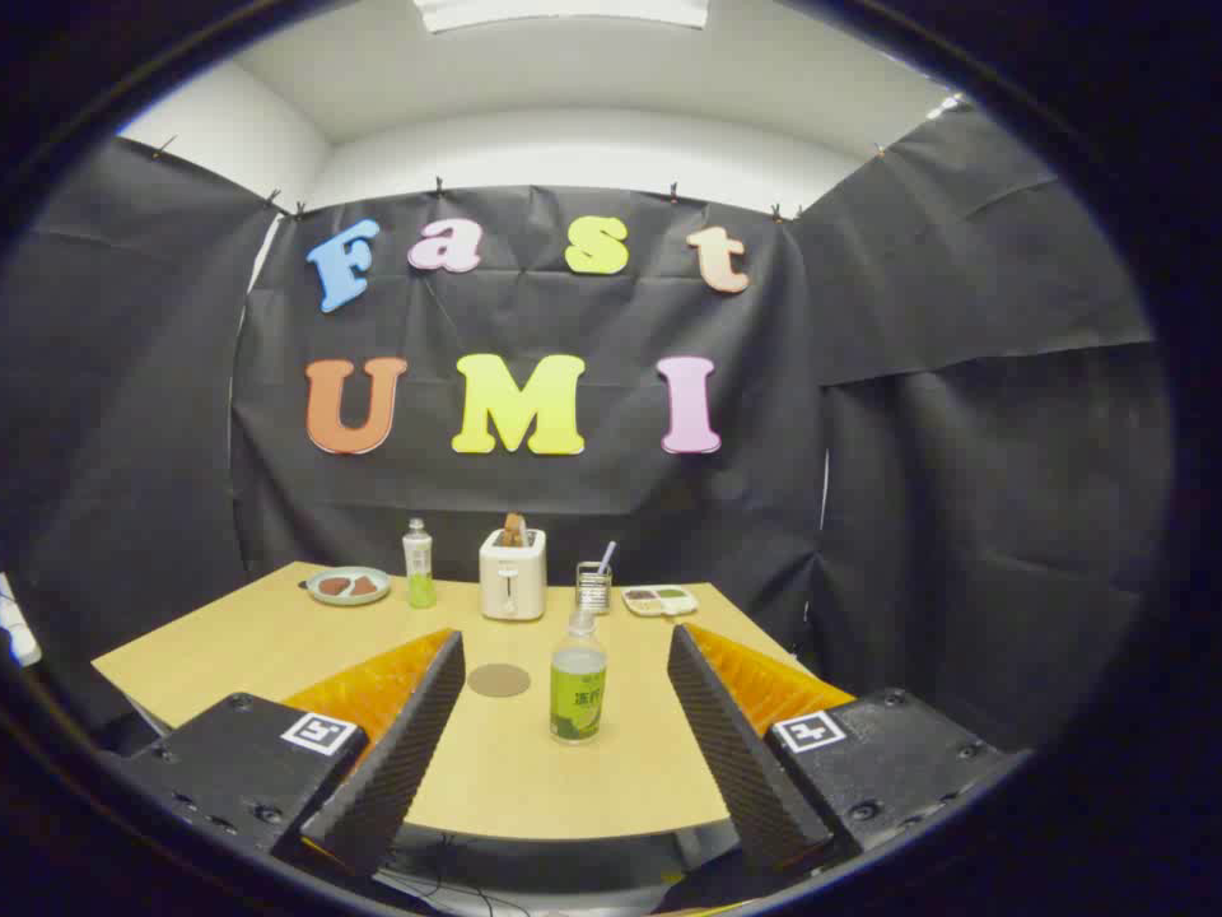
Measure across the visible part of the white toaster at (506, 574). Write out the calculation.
Physical size: about 12.2 cm
Edge pixels: (480, 574), (545, 574)
Apparent size = 545 - 480 = 65 px
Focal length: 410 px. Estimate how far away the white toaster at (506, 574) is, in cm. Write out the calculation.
Depth = focal length * physical size / apparent size = 410 * 12.2 / 65 = 77.0 cm
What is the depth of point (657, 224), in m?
1.075
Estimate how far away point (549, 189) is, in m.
1.044
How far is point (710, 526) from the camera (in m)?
1.045
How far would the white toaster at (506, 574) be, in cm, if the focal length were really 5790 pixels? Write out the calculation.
Depth = focal length * physical size / apparent size = 5790 * 12.2 / 65 = 1086.7 cm
